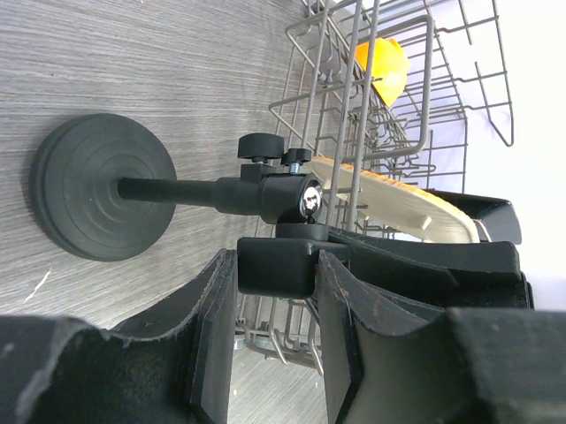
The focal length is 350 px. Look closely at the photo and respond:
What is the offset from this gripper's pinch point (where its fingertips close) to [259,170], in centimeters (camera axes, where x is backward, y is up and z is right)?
(-3.5, 4.1, -1.0)

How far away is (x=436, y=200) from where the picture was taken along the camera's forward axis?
1.001ft

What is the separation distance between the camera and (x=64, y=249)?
0.243 m

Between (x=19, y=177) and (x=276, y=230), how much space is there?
18.0 centimetres

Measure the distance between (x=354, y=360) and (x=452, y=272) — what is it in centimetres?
14.5

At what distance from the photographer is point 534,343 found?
33 mm

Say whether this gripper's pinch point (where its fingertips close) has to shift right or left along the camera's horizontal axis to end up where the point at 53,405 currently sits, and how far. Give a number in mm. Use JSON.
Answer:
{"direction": "left", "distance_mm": 18}

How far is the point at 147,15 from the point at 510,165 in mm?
679

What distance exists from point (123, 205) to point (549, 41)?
74.5 cm

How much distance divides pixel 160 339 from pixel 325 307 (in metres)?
0.068

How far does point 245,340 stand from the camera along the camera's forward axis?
0.340 meters

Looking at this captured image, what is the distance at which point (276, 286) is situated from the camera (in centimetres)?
14.4

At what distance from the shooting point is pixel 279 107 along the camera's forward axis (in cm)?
45.1

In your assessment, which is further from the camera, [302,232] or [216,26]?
[216,26]

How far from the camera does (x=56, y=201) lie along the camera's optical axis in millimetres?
224

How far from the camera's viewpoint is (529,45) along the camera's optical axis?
62.2 cm

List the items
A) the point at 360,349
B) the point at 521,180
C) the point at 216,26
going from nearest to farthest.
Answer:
the point at 360,349 < the point at 216,26 < the point at 521,180

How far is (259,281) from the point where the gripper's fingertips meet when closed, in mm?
13

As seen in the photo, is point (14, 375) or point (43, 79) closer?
point (14, 375)

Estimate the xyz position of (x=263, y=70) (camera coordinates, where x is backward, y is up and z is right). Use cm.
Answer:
(-43.3, 18.0, -2.6)

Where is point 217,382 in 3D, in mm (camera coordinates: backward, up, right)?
(-94, -46, -18)

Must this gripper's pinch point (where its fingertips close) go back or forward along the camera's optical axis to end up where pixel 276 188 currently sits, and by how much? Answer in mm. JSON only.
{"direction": "forward", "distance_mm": 24}

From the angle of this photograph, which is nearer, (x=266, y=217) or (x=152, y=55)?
(x=266, y=217)

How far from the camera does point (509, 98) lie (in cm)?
65.0

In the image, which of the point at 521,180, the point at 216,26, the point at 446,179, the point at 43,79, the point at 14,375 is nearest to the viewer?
the point at 14,375

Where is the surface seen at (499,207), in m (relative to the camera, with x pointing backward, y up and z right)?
(-0.451, 0.009, 0.282)

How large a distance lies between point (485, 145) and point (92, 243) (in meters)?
0.717
